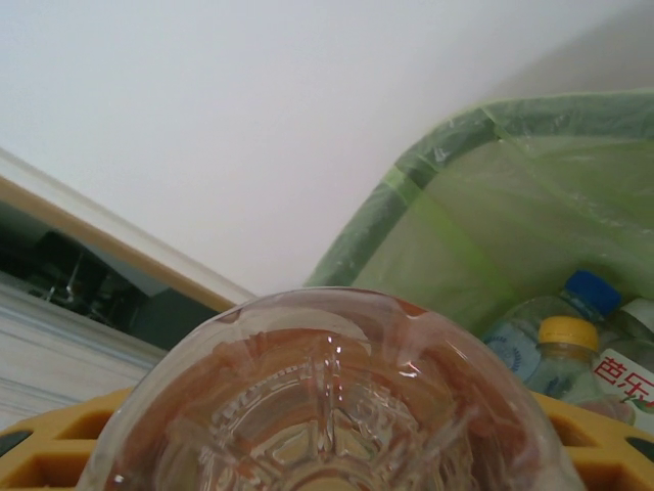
(1) Between the surface at 461,226 and the surface at 470,102, which is further from where the shot was taken? Answer in a sentence.
Solution: The farther one is the surface at 470,102.
(2) Would the surface at 496,19 be farther from the viewpoint than the surface at 404,389? Reply YES or NO.
Solution: YES
(3) Depth check: which is nearer the camera, the surface at 195,210 or the surface at 25,443? Answer in a sentence.
Solution: The surface at 25,443 is closer.
(4) Please report the distance between the lens and the surface at 231,413. [cm] Tell me briefly.
Solution: Approximately 6.1 centimeters.
